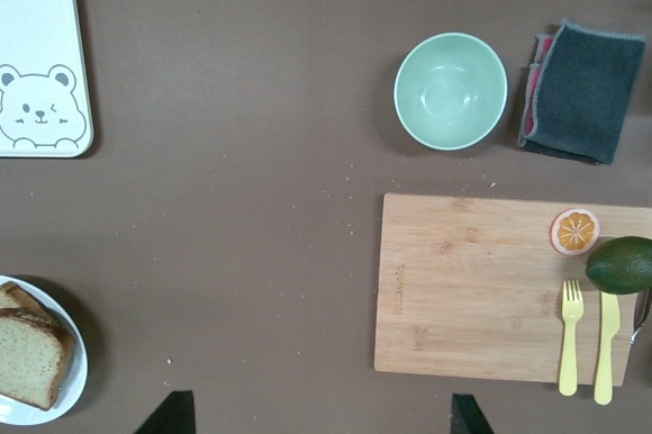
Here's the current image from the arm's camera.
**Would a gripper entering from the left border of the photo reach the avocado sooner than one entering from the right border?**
No

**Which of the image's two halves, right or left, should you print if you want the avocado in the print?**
Right

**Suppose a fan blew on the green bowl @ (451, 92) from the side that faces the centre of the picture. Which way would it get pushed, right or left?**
Right

